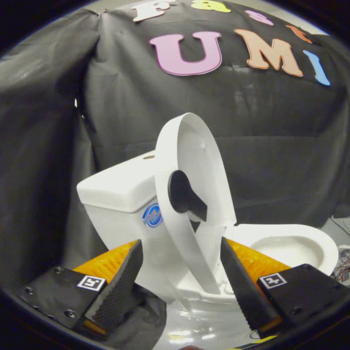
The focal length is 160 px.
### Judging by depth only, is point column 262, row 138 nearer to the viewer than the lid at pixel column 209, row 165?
Nope.

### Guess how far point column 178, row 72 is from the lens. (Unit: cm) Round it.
53cm.

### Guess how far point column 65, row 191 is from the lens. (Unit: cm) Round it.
46cm.

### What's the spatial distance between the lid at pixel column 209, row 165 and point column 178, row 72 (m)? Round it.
0.47m.

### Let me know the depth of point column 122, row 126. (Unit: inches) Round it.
24in.

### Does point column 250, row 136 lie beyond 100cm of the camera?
Nope.

